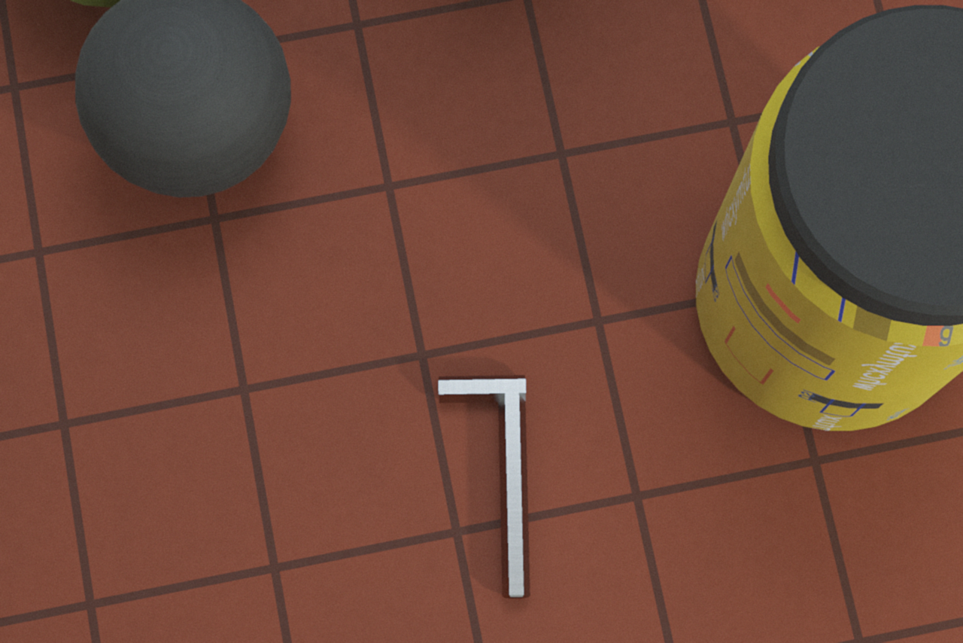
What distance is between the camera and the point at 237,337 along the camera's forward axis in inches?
23.18

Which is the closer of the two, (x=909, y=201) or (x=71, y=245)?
(x=909, y=201)

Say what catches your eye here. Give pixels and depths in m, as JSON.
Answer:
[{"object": "ball", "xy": [183, 93], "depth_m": 0.541}]

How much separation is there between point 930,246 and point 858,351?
0.043 metres

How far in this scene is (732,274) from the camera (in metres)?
0.517

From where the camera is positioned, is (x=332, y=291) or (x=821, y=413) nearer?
(x=821, y=413)

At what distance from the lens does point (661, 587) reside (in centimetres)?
57.1

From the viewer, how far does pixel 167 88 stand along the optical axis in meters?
0.540

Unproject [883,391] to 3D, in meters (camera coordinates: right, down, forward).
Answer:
(0.114, 0.020, 0.518)

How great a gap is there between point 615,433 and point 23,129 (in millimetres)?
218

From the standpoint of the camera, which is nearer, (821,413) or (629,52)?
(821,413)

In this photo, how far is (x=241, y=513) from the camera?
57.5cm

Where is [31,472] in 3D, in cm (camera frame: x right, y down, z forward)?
(-14.2, 4.7, 57.8)

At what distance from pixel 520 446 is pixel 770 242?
13.6 centimetres

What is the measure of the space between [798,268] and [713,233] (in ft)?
0.289

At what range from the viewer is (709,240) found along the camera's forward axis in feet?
1.850

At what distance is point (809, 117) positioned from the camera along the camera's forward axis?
456 millimetres

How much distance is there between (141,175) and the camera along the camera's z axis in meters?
0.558
